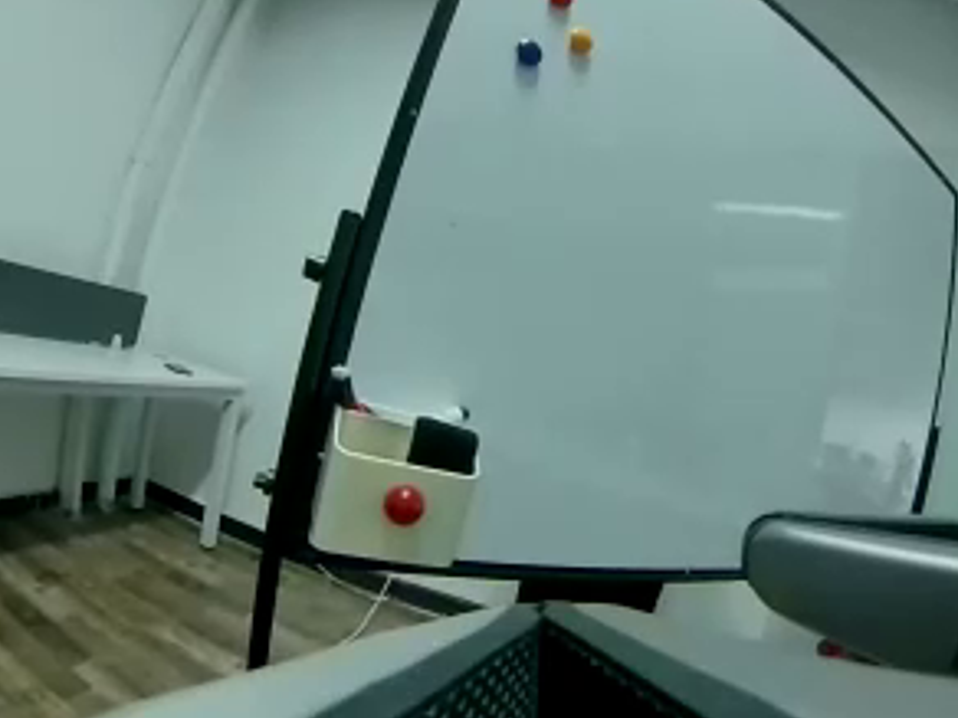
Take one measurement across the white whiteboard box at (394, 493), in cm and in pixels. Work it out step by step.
Physical size: about 11.4 cm
Opposite edges: (324, 478), (468, 510)
Size in pixels = sqrt((468 - 324)^2 + (510 - 478)^2) = 148 px
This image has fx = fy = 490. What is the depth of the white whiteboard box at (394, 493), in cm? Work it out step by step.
Depth = focal length * physical size / size in pixels = 490 * 11.4 / 148 = 37.7 cm
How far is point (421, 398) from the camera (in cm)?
46.7
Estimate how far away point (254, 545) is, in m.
2.06
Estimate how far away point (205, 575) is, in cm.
169.7
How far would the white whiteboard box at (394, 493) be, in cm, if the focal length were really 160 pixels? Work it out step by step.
Depth = focal length * physical size / size in pixels = 160 * 11.4 / 148 = 12.3 cm
